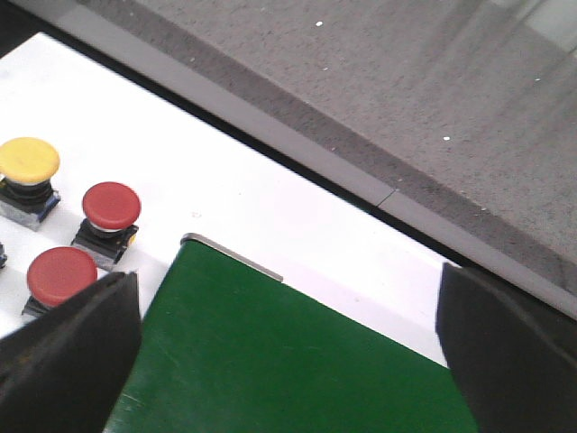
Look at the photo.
Would the test x > width / 2 evaluate to true for the red button at x=63, y=271?
[A] yes
[B] no

[B] no

Is it false that the red button at x=63, y=271 sits left of the photo's centre?
[A] yes
[B] no

[B] no

To push the yellow mushroom-head push button at x=29, y=160 aside, should the gripper travel along the left or right part of the frame?
[A] right
[B] left

[B] left

